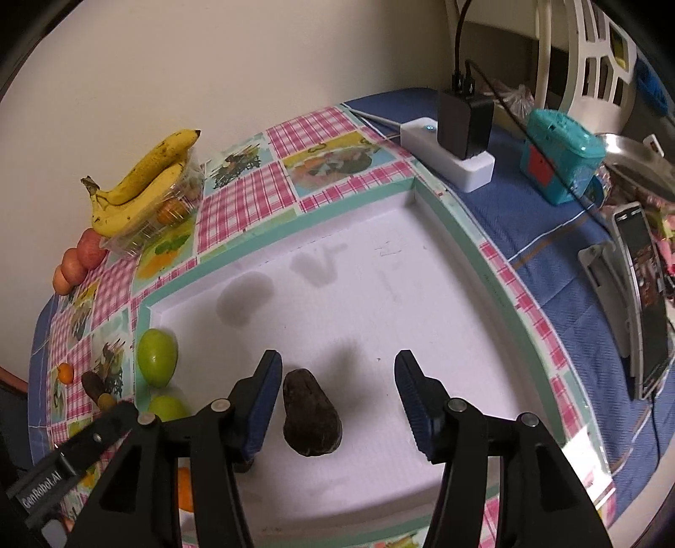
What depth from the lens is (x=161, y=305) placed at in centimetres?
22.1

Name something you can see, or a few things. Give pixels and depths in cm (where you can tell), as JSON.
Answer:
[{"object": "power strip", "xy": [447, 156], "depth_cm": 21.4}, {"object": "white tray", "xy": [456, 236], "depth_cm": 17.3}, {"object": "propped phone", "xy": [643, 295]}]

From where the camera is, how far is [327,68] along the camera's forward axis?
0.32m

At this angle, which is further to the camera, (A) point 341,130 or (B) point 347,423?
(A) point 341,130

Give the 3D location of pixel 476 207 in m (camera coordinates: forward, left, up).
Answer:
(0.206, -0.130, 0.076)

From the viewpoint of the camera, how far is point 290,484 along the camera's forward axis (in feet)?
0.45

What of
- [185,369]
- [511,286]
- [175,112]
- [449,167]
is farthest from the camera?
[175,112]

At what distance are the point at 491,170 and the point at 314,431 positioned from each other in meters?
0.28

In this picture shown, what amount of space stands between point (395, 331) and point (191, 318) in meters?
0.18

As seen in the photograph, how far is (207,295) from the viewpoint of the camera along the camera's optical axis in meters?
0.22

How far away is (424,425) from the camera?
0.235 ft

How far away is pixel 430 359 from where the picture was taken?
0.514 ft

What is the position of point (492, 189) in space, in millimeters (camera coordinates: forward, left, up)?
(214, -158, 102)

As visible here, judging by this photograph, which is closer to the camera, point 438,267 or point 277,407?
point 277,407

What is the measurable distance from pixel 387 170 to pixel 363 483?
27.0 centimetres

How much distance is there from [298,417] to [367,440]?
0.05m

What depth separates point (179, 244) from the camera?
0.894ft

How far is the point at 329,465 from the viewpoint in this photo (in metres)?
0.14
